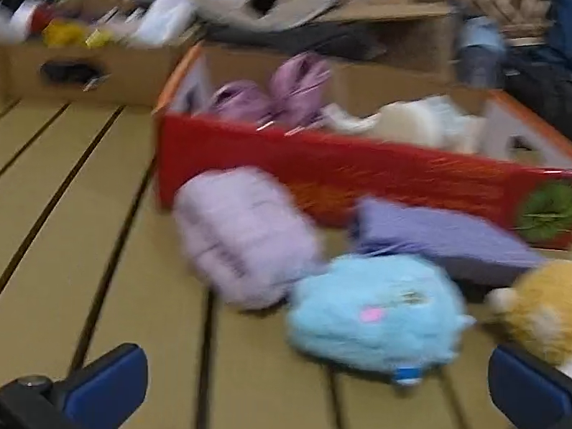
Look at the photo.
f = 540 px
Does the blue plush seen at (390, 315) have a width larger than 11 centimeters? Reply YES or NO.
NO
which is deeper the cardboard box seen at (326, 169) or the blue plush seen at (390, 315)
the cardboard box
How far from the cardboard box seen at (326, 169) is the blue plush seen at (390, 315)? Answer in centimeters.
about 13 centimeters
